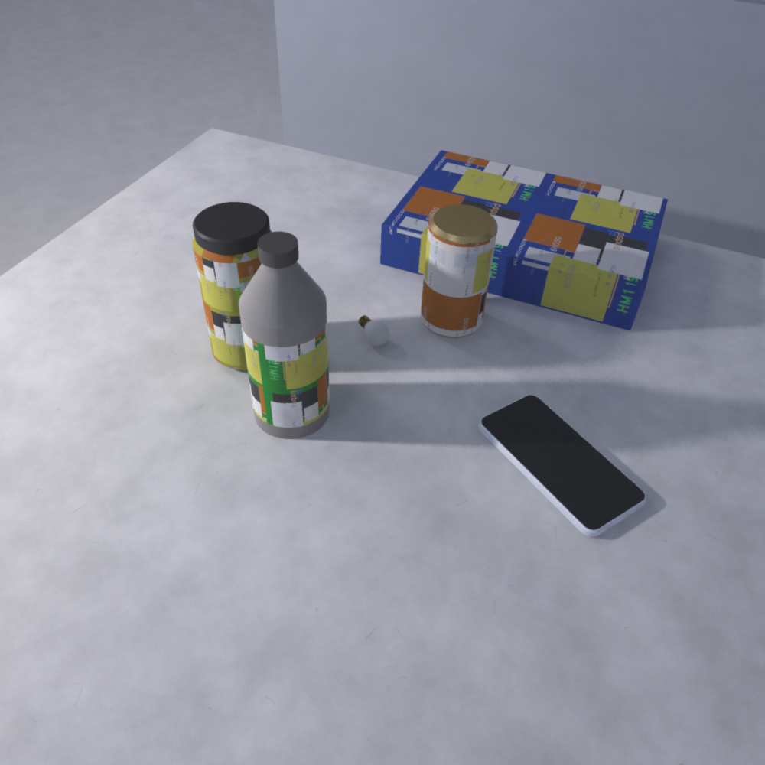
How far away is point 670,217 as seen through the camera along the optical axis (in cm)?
111.0

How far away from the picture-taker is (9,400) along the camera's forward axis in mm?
655

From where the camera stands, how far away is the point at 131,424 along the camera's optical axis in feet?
2.10

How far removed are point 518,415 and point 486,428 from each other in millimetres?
35

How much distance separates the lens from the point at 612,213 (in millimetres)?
822

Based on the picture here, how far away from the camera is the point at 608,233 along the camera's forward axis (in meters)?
0.79

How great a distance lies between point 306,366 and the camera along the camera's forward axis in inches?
22.77

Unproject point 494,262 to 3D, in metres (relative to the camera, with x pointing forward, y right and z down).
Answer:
(0.765, 0.121, -0.130)

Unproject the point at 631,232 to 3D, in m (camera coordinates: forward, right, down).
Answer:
(0.795, 0.279, -0.168)

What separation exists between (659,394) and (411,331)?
253 millimetres

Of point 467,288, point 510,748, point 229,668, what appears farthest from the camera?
point 467,288

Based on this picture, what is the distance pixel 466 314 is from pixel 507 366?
0.07 meters

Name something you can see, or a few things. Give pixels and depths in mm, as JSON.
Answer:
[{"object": "can", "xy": [457, 269], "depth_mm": 674}, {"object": "bottle", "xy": [285, 342], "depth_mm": 553}]

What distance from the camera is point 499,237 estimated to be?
779 mm

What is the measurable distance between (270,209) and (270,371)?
1.303ft

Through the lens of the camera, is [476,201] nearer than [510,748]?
No

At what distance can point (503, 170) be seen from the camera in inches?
35.05

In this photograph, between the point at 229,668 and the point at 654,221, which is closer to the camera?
the point at 229,668
